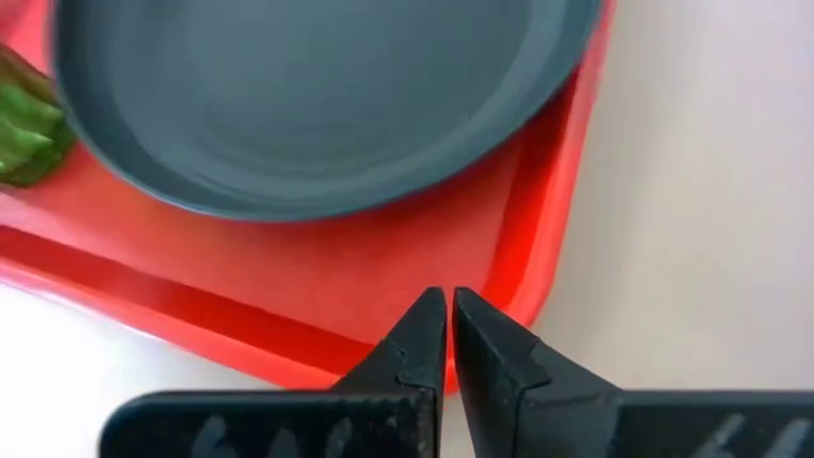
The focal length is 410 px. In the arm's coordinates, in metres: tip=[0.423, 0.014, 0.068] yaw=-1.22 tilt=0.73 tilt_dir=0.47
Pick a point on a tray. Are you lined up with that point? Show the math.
Tray: pixel (277, 298)
Spot straight below the gripper: (452, 335)
Error right in the image ≈ -0.074 m
Error up in the image ≈ 0.017 m
Image right, in the arm's axes = (cos(yaw), sin(yaw)) = (cos(-1.22), sin(-1.22)) = (0.344, -0.939)
Image up, in the arm's axes = (-sin(yaw), cos(yaw)) = (0.939, 0.344)
Move = error right × image right + error up × image up = -0.074 × (0.344, -0.939) + 0.017 × (0.939, 0.344) = (-0.009, 0.075) m
Goal = tip + move = (0.423, 0.014) + (-0.009, 0.075) = (0.414, 0.089) m
Distance to move = √((-0.009)² + 0.075²) = 0.076 m
Lined up (within 0.02 m)? 0.076 ≥ 0.02, so no
